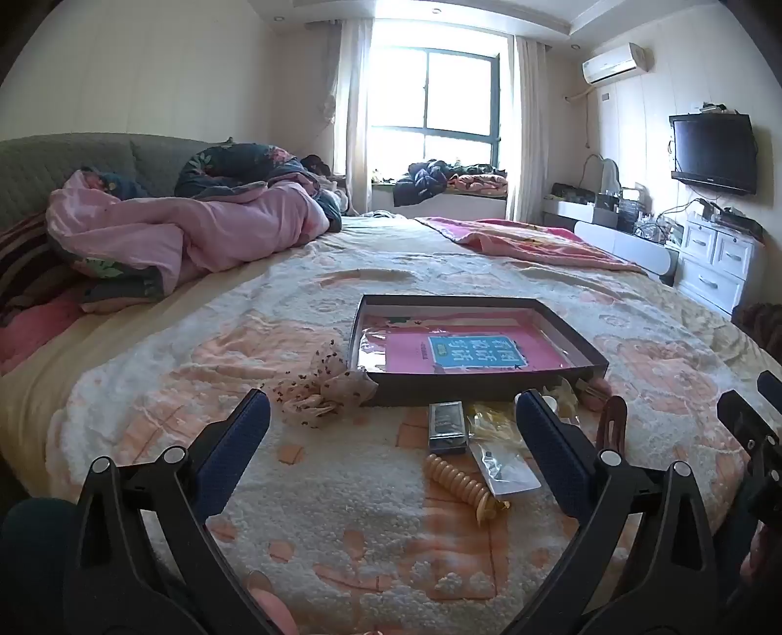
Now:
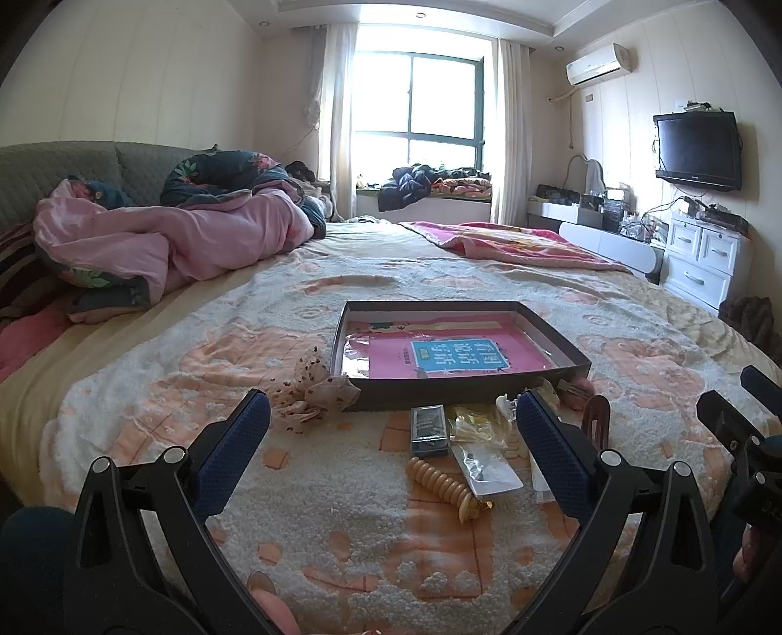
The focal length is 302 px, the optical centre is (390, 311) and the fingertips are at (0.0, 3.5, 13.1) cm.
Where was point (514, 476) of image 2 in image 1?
[533, 476]
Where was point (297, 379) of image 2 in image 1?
[313, 372]
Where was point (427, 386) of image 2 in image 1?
[445, 382]
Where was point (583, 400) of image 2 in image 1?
[601, 401]
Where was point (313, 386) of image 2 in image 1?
[329, 380]
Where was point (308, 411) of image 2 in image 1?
[324, 405]
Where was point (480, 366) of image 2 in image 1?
[498, 363]
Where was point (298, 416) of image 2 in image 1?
[313, 410]
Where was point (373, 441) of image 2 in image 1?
[390, 437]
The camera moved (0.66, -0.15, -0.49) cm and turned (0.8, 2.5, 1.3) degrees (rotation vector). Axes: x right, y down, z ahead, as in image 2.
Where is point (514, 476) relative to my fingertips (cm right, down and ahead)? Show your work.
In image 1: (533, 476)
Lens distortion: too large to triangulate
Depth: about 18.7 cm
Right of the camera: about 9.3 cm
Down from the camera: about 12.3 cm
Offset = (right, down, depth) - fingertips = (9.3, 12.3, 18.7) - (0.0, 3.5, 13.1) = (9.3, 8.8, 5.6) cm
Between the fingers? no
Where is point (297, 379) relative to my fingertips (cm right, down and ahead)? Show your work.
In image 1: (313, 372)
Lens distortion: small
Without the rotation = (313, 372) rotated by (-0.8, -2.5, -1.3) degrees = (300, 379)
Parallax in x = 300 - 297 = 3 px, too small to triangulate
Depth: about 31.1 cm
Right of the camera: about -10.0 cm
Down from the camera: about 7.4 cm
Offset = (right, down, depth) - fingertips = (-10.0, 7.4, 31.1) - (0.0, 3.5, 13.1) = (-10.0, 3.9, 18.0) cm
Between the fingers? no
